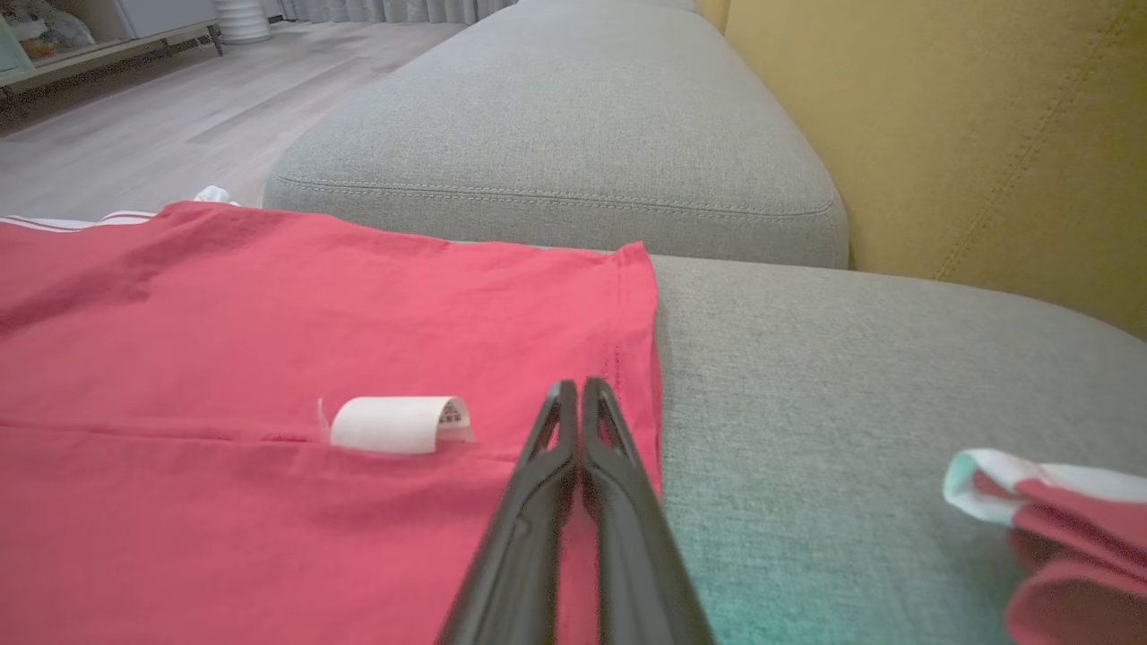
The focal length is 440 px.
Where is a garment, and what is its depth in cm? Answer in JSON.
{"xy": [224, 313], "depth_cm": 16.1}
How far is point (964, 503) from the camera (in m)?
0.103
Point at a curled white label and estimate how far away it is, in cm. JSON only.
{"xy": [395, 423], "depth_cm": 10.9}
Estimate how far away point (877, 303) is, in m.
0.212
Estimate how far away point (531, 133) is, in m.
0.390
